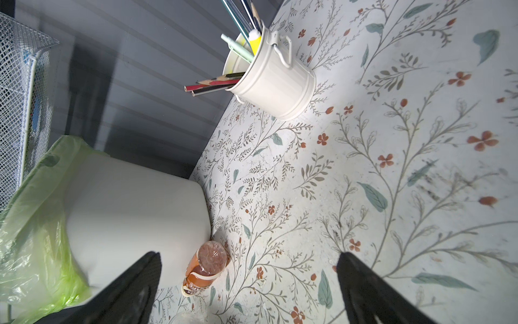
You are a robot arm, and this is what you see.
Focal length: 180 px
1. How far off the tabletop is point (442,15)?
0.0 centimeters.
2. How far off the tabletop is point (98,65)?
29.5 centimeters.
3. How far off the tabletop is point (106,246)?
19.3 centimeters.
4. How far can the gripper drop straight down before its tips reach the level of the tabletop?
14.8 centimeters.
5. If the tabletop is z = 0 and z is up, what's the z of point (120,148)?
21.1 centimeters.
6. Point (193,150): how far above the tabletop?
1.9 centimeters.
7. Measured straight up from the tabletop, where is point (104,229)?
20.2 centimeters.
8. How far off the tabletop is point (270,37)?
10.2 centimeters.
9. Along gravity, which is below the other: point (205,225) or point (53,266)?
Point (205,225).
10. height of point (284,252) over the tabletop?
0.0 centimeters.
